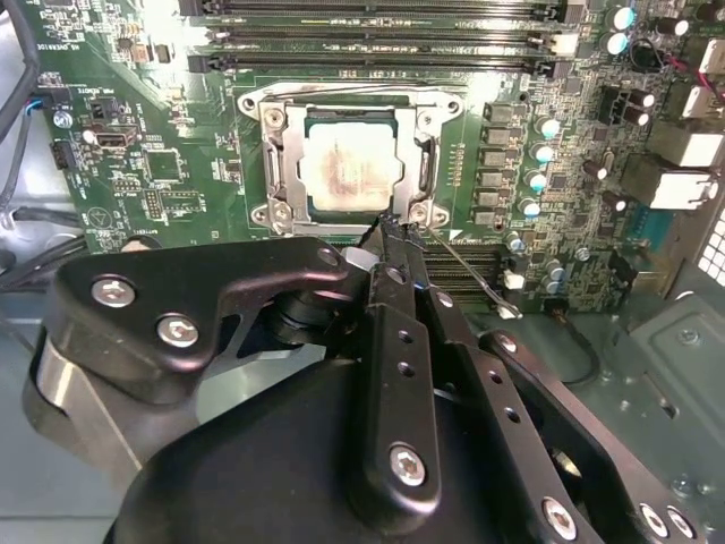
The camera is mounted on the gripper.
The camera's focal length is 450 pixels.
distance from camera to the thin metal locking lever at 484,285? Tell me briefly.
=> Roughly 24.7 centimeters.
distance from camera to the cpu cover at 283,158? Tell me briefly.
=> Roughly 21.3 centimeters.
distance from camera to the point at 506,229? Tell me briefly.
=> Roughly 24.0 centimeters.
distance from camera to the point at 391,452? Tell me briefly.
=> Roughly 6.3 centimeters.
